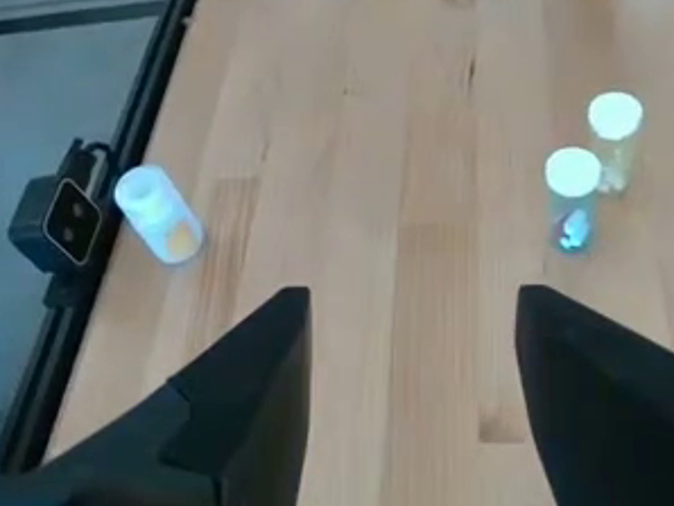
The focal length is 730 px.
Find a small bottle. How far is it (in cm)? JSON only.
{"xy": [159, 213], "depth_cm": 42.6}
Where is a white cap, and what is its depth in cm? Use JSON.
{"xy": [575, 168], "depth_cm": 36.6}
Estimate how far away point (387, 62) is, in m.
0.530
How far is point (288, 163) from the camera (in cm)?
49.3
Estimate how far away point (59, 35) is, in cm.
215.1
